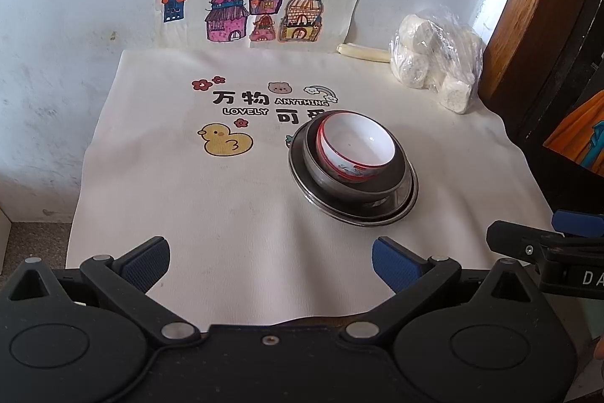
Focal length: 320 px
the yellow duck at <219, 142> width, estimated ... 0.063 metres
